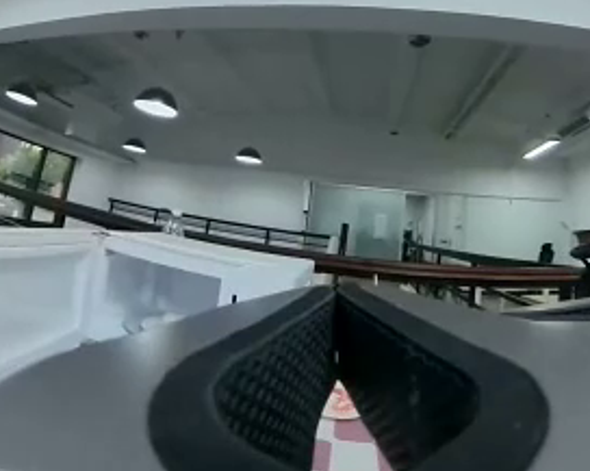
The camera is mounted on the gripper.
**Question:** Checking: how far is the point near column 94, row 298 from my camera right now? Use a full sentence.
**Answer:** Looking through the camera, the point near column 94, row 298 is about 2.2 ft away.

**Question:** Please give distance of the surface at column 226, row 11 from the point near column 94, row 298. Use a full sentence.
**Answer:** The distance from the surface at column 226, row 11 to the point near column 94, row 298 is 4.9 ft.

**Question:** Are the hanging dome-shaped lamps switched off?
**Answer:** No, the hanging lamps are lit.

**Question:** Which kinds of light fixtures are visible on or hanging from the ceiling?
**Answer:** Dome-shaped pendant lamps and a linear light

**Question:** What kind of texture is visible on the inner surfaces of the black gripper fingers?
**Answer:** A raised, grid-like texture

